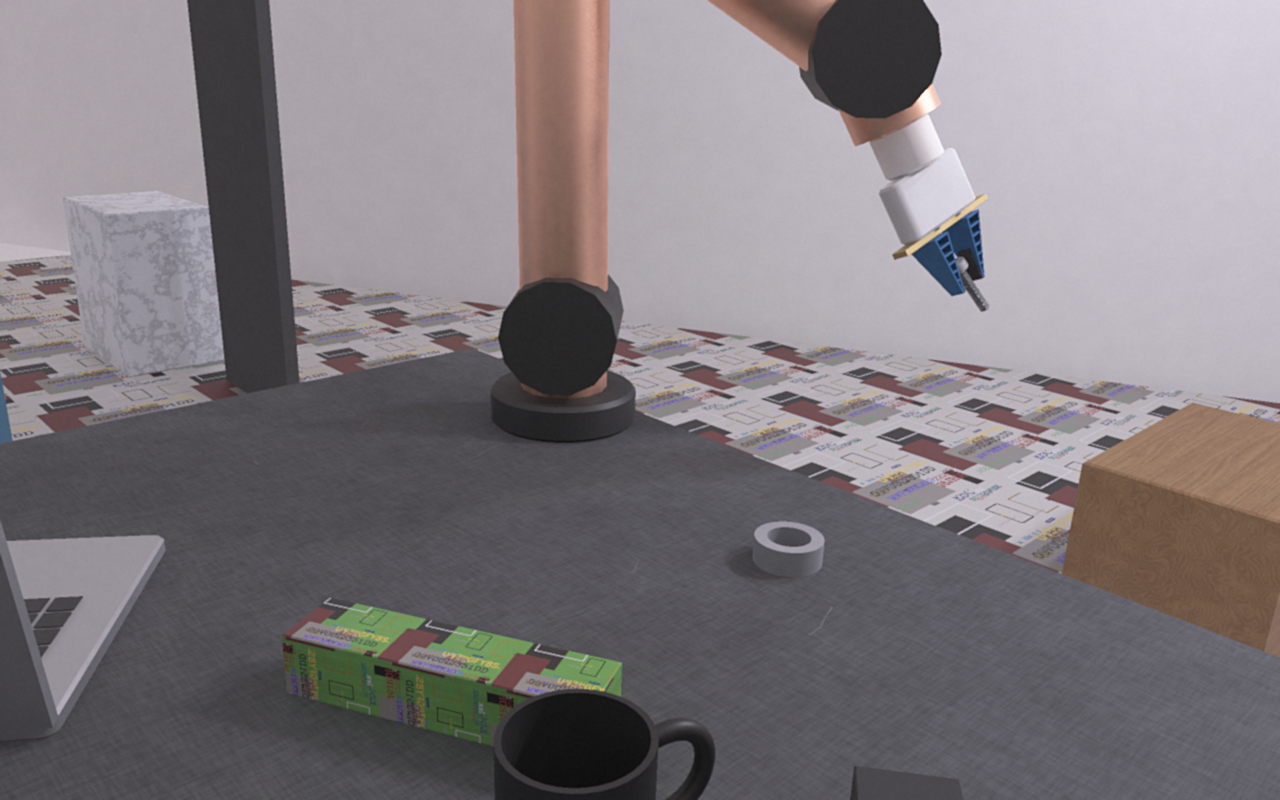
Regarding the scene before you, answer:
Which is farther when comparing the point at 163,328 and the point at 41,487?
the point at 163,328

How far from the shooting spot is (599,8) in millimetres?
869

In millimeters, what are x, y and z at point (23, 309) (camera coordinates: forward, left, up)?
(3648, 2198, 323)

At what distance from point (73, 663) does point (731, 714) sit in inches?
14.57

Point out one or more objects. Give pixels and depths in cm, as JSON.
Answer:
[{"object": "bolt", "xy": [970, 285], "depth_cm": 95.3}, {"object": "box", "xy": [428, 669], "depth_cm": 53.5}]

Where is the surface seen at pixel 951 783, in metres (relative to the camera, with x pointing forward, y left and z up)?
(0.452, -0.138, -0.169)

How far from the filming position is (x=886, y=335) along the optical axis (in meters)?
3.445

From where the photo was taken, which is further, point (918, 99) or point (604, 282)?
point (604, 282)

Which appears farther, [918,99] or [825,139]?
[825,139]

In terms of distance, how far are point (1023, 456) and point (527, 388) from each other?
195.9cm

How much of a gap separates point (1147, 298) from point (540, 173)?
2773mm

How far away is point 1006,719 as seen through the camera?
22.56 inches

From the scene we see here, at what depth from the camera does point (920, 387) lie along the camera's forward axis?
3.122m

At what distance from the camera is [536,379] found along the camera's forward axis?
94.0 cm

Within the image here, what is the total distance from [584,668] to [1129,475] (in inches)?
57.84

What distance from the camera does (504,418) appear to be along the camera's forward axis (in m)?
0.963

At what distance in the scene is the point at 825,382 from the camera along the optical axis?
3138 mm

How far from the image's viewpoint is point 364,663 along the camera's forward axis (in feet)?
1.796
